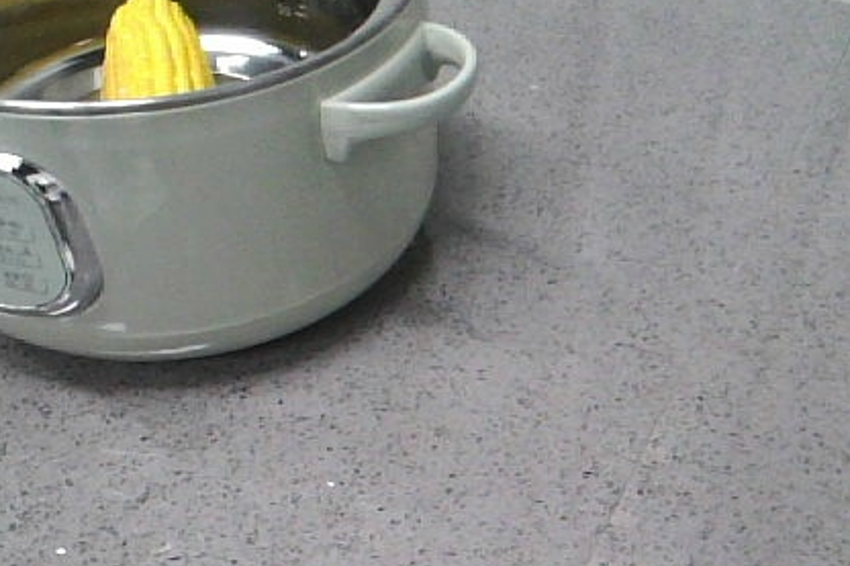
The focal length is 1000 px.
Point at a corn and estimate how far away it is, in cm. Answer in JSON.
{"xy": [158, 45], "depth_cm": 44.3}
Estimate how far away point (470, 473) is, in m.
0.404
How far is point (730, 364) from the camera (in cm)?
44.8
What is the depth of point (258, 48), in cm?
52.7
